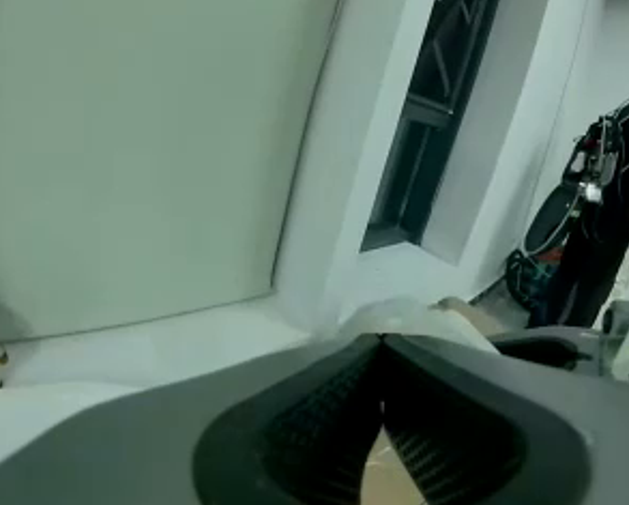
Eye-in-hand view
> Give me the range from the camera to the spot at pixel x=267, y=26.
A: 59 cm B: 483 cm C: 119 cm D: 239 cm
A: 59 cm
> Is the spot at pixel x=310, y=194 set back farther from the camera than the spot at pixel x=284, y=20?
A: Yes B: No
A: Yes
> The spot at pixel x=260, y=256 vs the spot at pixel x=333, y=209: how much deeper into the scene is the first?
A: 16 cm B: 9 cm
A: 16 cm
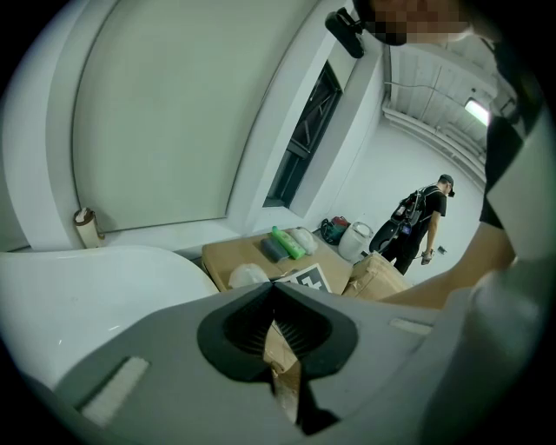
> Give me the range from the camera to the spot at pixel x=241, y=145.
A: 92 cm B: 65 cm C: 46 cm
B: 65 cm
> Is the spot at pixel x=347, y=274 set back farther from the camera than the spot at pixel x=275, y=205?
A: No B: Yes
A: No
